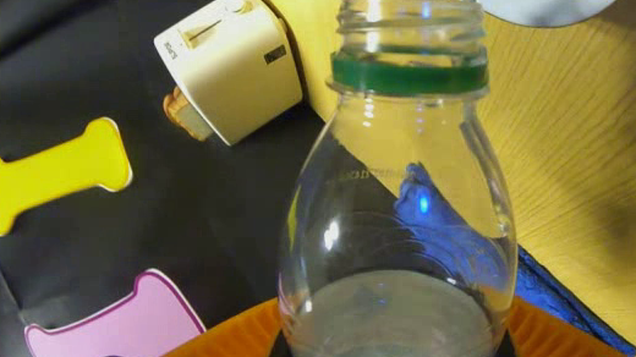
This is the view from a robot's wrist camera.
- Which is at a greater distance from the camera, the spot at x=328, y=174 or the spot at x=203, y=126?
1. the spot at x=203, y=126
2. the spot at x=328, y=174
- 1. the spot at x=203, y=126
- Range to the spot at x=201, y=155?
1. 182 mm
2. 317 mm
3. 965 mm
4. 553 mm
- 4. 553 mm
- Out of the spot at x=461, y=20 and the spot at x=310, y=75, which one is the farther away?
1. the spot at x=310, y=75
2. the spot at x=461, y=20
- 1. the spot at x=310, y=75
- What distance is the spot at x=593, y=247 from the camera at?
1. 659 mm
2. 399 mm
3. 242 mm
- 3. 242 mm
